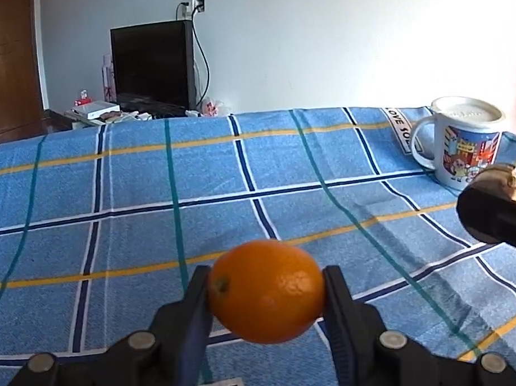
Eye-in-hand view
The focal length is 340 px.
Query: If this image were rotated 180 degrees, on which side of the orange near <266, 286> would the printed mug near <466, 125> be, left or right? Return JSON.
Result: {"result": "left"}
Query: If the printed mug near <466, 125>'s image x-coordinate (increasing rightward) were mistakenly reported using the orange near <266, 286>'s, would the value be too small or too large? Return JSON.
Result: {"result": "too small"}
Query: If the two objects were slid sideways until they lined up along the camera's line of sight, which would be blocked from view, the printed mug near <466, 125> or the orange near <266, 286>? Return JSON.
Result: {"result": "the printed mug"}
